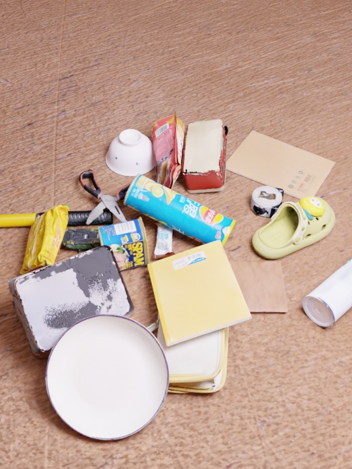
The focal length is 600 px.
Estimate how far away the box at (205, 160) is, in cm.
128.7
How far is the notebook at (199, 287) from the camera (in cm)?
103.1
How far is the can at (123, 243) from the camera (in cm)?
111.2
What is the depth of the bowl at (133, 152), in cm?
131.9
